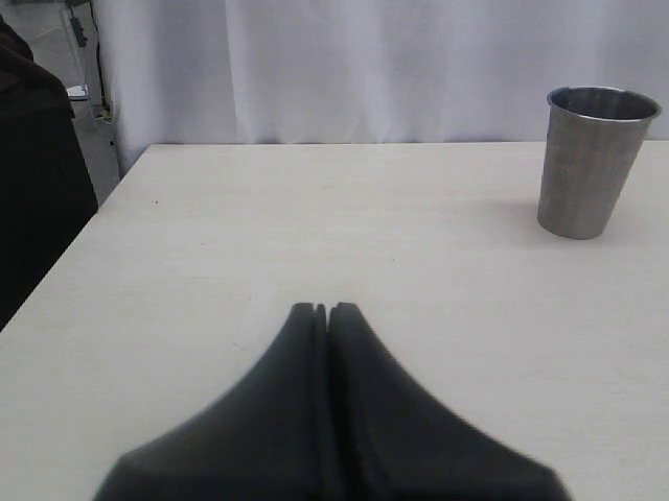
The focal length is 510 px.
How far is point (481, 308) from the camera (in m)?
0.404
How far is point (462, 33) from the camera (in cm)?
60.1
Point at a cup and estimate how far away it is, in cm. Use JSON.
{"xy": [598, 124], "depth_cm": 41.2}
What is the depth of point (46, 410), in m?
0.329
